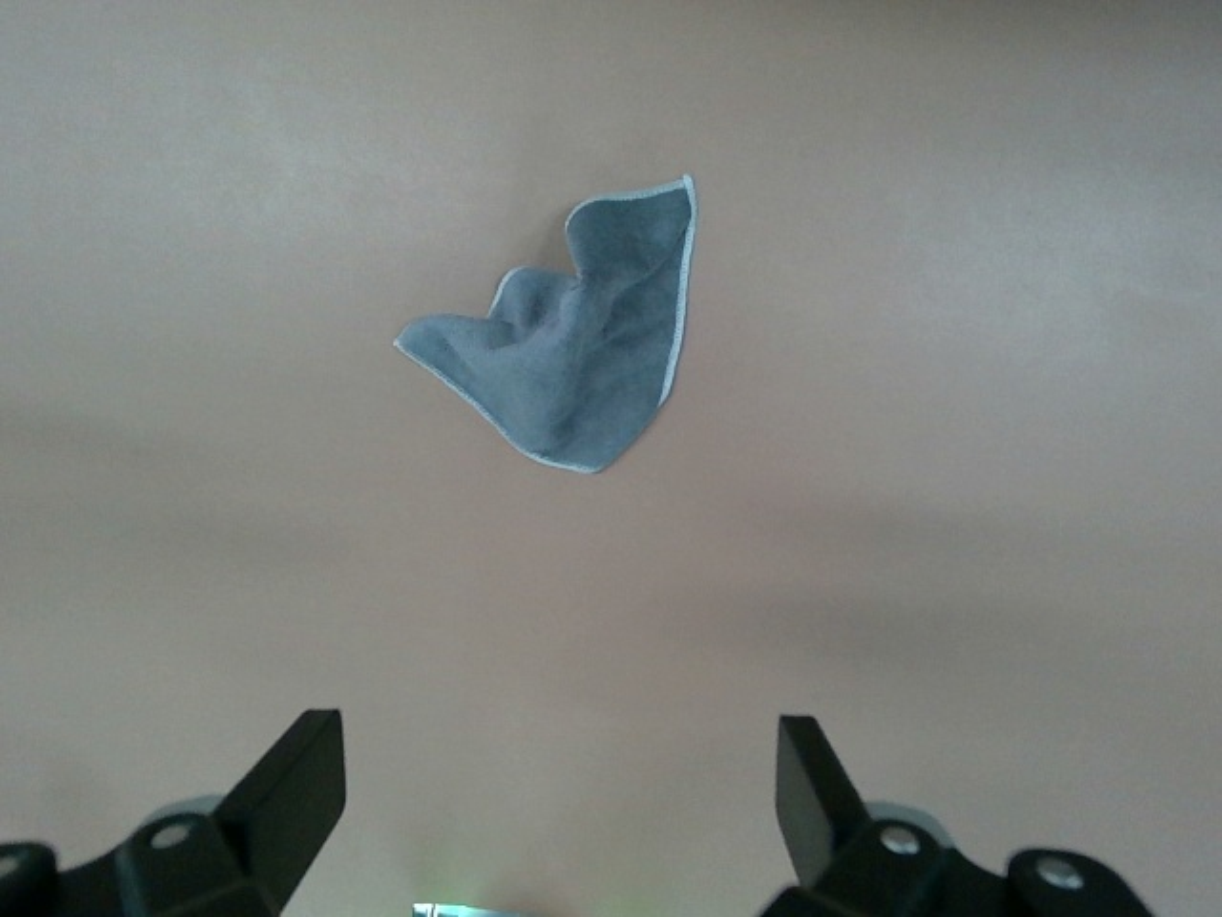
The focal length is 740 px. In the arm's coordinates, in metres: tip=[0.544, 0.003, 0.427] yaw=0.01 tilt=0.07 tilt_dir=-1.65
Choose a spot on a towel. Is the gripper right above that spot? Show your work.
Towel: pixel (569, 362)
Spot straight below the gripper: (599, 438)
Offset right in the image ~ -0.019 m
Offset up in the image ~ 0.062 m
Image right, in the arm's axes = (cos(yaw), sin(yaw)) = (cos(0.01), sin(0.01)) = (1.000, 0.010)
Image up, in the arm's axes = (-sin(yaw), cos(yaw)) = (-0.010, 1.000)
Move = offset right * image right + offset up * image up = -0.019 * (1.000, 0.010) + 0.062 * (-0.010, 1.000) = (-0.020, 0.062) m
Goal = tip + move = (0.544, 0.003) + (-0.020, 0.062) = (0.524, 0.065) m
Length of the move = sqrt((-0.020)**2 + 0.062**2) = 0.065 m
Lined up (within 0.02 m)? 0.065 >= 0.02, so no
